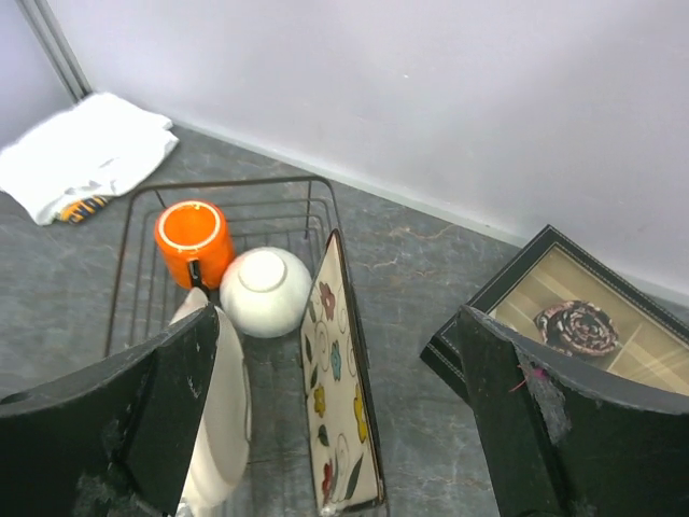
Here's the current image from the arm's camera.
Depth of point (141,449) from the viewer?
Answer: 92mm
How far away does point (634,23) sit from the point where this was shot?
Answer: 405mm
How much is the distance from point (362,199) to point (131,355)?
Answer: 594mm
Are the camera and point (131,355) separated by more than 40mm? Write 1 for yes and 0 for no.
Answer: 1
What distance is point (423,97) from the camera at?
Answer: 552mm
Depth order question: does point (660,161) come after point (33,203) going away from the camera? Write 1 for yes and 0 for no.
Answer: 0
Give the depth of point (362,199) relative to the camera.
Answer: 676mm
